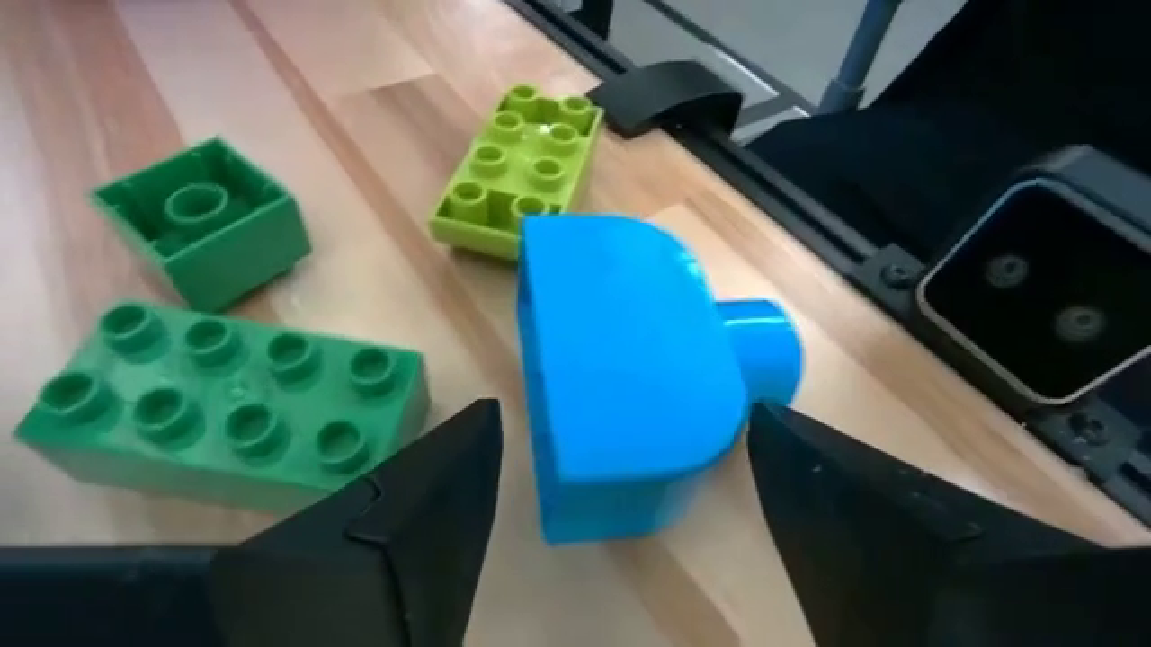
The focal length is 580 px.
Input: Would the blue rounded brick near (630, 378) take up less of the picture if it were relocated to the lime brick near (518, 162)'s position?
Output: yes
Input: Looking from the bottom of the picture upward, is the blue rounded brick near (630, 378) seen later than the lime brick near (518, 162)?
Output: no
